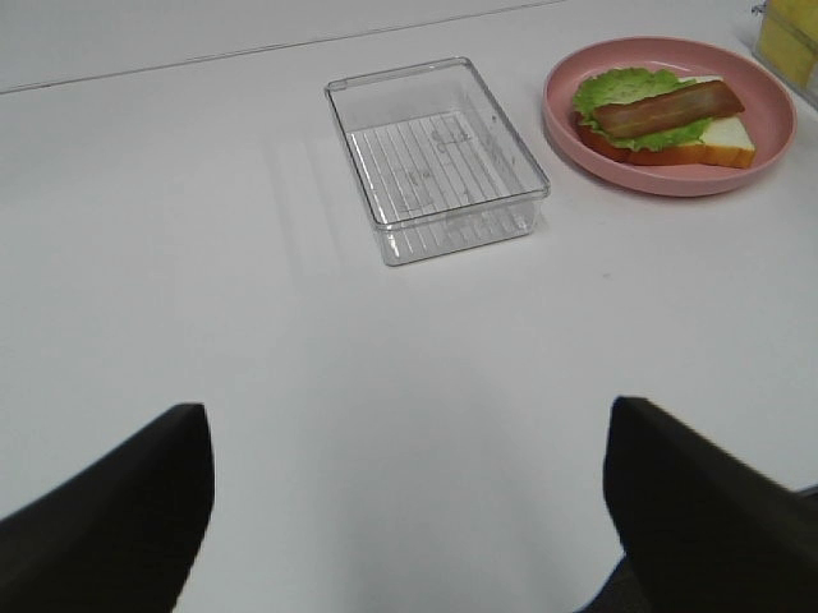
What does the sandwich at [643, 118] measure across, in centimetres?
13.6 cm.

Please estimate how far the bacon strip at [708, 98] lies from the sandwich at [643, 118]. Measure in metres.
0.060 m.

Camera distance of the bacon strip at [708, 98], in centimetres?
53.7 cm.

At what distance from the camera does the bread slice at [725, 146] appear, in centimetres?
51.6 cm.

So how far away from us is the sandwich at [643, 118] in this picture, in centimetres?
52.9 cm.

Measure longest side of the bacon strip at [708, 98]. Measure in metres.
0.121 m.

